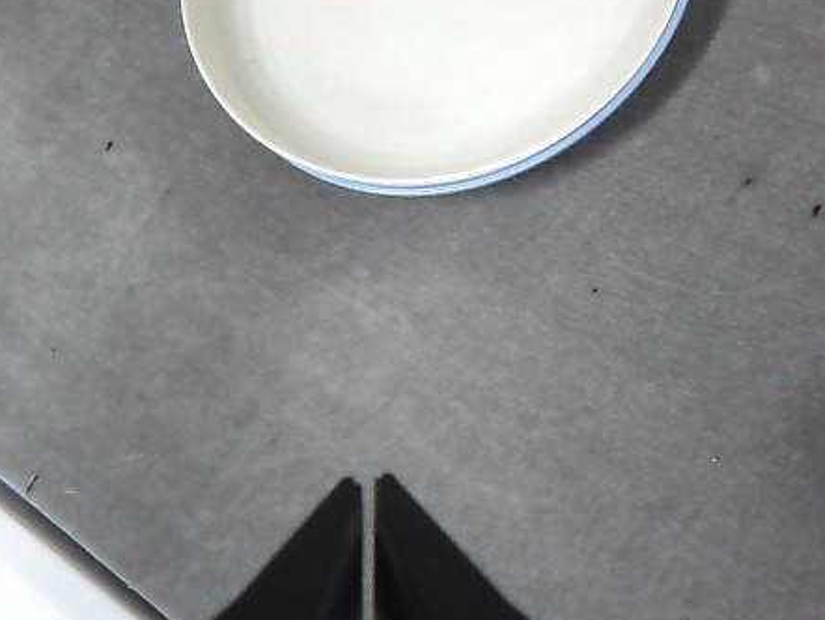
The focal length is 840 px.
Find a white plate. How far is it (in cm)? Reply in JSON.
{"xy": [417, 25], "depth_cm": 35.7}
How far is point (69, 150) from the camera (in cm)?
40.5
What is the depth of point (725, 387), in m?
0.29
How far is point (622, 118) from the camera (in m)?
0.32
